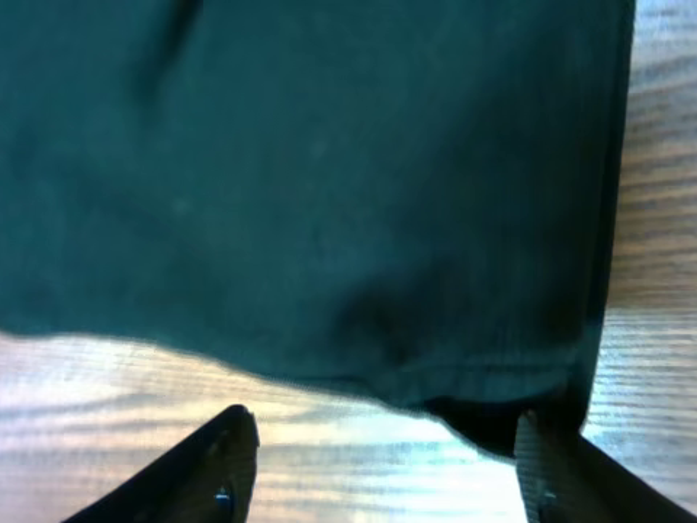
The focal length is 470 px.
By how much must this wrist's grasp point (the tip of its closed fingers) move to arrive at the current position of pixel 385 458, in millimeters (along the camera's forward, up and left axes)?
(55, -28, -5)

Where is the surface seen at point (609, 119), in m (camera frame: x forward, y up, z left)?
(0.095, 0.030, -0.055)

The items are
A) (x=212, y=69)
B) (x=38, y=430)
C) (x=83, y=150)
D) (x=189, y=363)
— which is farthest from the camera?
(x=38, y=430)

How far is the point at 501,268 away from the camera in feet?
0.37

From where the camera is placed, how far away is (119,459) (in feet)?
0.66

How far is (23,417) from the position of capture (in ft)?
0.70

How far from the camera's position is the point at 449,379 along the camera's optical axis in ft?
0.41

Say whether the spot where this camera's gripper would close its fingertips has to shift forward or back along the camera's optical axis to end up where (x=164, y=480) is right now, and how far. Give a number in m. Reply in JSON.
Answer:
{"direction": "back", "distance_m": 0.030}

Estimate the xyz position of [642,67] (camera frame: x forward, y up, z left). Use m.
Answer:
(0.092, 0.040, -0.061)

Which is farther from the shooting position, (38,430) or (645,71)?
(38,430)

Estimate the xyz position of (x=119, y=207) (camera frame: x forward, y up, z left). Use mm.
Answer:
(149, 17, 69)

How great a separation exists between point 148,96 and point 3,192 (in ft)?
0.24

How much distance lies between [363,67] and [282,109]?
24 mm

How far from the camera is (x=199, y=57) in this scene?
12.3 cm

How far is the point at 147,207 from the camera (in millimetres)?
145

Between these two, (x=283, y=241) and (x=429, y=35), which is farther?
(x=283, y=241)

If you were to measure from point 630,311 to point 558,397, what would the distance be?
2.8cm

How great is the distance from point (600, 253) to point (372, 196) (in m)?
0.06

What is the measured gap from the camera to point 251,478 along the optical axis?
0.10m

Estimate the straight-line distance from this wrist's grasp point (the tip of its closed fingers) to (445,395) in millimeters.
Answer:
37

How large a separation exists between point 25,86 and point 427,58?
0.403 ft

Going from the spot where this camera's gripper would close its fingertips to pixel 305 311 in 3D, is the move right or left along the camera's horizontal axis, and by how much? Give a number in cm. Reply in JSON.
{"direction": "left", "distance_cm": 1.9}

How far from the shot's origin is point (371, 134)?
0.371 ft

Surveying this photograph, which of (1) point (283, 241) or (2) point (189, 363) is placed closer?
(1) point (283, 241)

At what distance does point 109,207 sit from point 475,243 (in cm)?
11.2

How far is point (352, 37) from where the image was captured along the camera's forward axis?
0.353 ft

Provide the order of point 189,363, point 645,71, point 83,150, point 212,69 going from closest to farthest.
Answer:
point 645,71 < point 212,69 < point 83,150 < point 189,363
